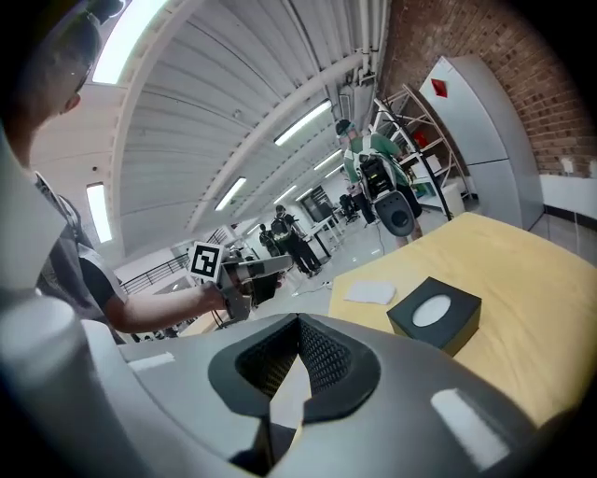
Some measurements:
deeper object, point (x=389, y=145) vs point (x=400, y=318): point (x=389, y=145)
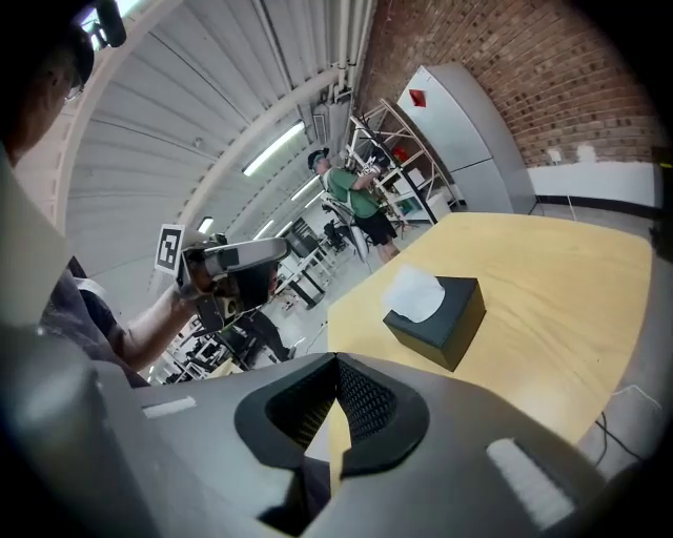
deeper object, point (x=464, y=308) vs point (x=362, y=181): point (x=362, y=181)
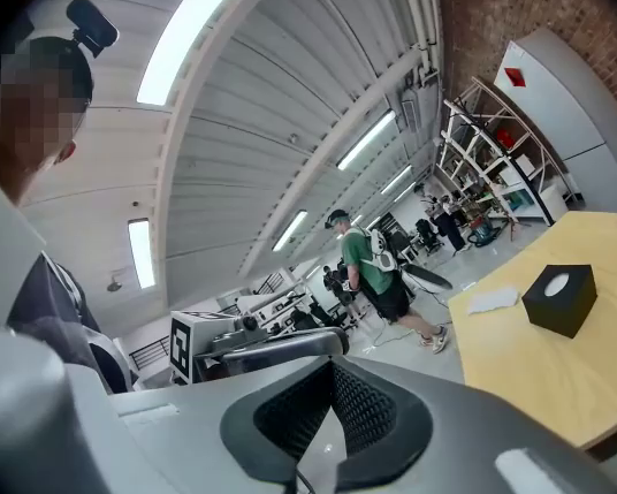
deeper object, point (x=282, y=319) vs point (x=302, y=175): point (x=282, y=319)
